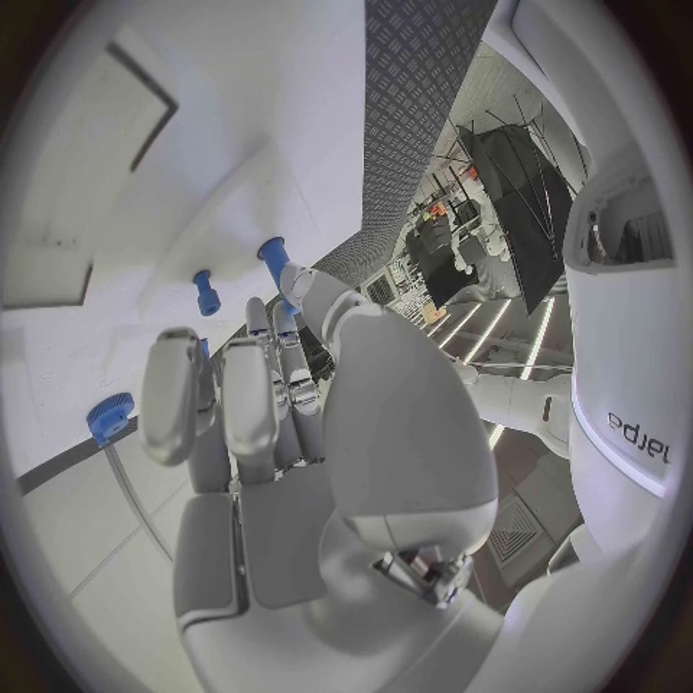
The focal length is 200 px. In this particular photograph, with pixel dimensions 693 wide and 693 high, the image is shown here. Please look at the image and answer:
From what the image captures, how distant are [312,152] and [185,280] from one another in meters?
0.094

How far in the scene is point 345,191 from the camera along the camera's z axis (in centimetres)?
13.4

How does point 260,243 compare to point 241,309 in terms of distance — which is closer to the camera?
point 260,243

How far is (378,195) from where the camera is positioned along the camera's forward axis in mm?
173

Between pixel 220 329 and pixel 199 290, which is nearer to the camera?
pixel 199 290

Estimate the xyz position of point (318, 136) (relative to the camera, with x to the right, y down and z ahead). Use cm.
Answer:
(-1.0, -8.4, 7.6)

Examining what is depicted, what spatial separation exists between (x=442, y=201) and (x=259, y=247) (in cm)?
191.2

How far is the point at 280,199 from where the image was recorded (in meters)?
0.099

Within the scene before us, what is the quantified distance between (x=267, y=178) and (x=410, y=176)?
156mm

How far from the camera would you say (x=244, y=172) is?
0.225 feet

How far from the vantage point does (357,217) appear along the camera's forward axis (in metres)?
0.187

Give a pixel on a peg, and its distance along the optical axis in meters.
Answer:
(272, 256), 0.121 meters

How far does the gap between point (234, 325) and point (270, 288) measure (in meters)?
0.064

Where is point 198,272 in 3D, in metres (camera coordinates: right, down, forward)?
(-0.085, -0.036, 0.097)

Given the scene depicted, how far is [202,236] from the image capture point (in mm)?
78

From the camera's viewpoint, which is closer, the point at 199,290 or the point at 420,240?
the point at 199,290

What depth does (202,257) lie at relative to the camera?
0.297 ft

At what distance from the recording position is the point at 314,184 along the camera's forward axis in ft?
0.349
